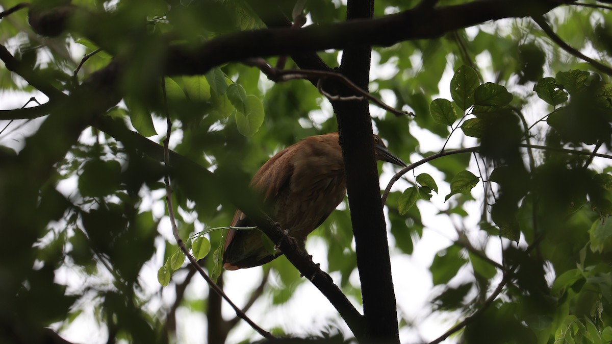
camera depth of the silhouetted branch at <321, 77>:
1.454 metres
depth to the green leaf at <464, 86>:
1.692 metres
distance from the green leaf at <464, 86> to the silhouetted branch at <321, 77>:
0.404 metres
